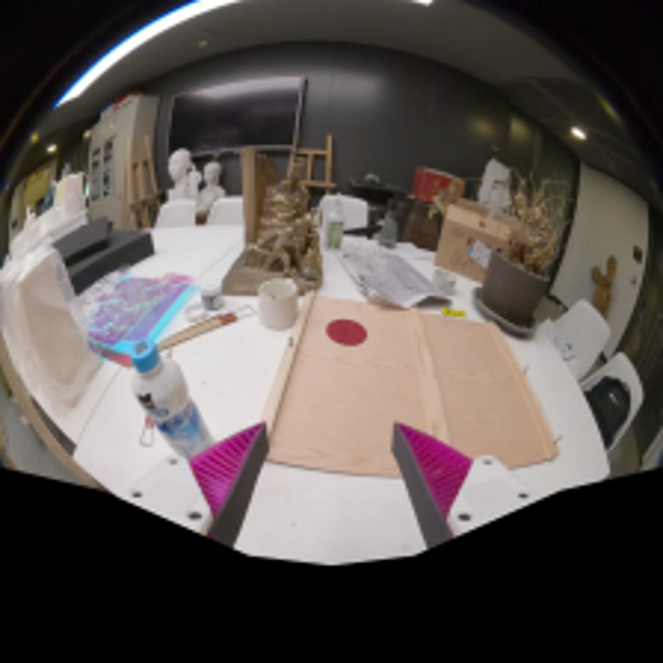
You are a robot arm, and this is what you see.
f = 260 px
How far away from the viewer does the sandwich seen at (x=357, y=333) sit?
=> I can't spot any sandwich.
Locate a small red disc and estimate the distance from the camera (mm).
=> (x=347, y=335), 565 mm
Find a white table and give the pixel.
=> (x=327, y=510)
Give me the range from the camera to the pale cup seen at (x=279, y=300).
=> 520 mm
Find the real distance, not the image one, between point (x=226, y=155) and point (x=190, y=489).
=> 2919 mm
